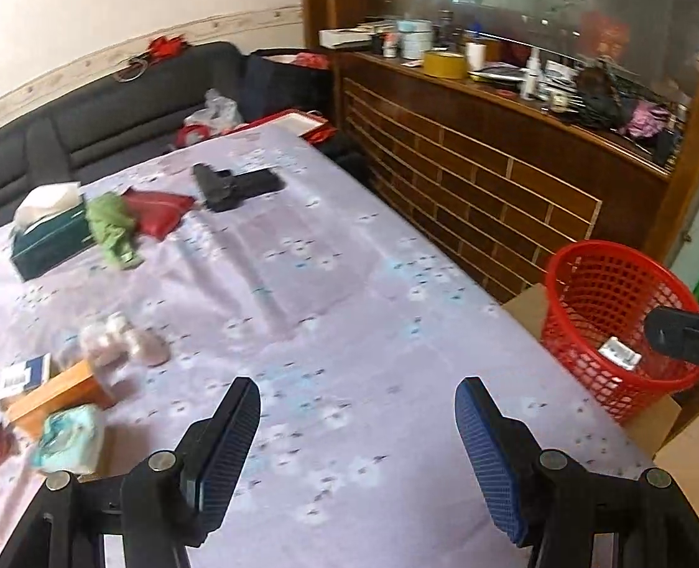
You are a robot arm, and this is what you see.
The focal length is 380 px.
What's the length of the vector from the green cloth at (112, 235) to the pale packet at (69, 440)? about 30.9 cm
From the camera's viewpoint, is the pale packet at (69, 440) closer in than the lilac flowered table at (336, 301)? yes
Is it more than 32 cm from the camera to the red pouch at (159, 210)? yes
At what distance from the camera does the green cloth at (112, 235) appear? about 43.5 cm
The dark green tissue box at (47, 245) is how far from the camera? about 41.7 cm
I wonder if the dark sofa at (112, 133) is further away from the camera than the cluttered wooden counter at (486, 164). yes
